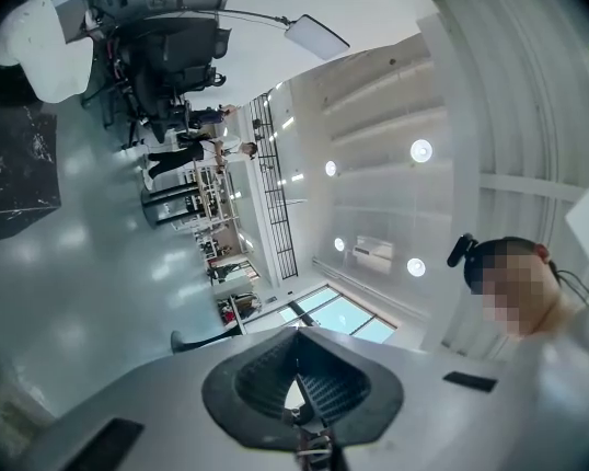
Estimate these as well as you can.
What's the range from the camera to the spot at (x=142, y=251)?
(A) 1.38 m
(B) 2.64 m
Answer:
A
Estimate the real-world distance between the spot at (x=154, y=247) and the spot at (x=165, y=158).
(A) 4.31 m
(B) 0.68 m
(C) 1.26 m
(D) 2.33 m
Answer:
C
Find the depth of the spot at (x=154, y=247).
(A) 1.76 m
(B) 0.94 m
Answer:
A
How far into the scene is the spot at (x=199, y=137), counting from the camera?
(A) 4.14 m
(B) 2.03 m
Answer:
B
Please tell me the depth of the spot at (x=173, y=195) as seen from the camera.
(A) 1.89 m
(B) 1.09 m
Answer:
A
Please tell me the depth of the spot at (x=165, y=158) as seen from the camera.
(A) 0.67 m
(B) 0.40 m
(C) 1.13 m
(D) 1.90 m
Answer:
D
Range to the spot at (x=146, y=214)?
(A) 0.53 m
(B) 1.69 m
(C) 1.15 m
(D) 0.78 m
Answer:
B
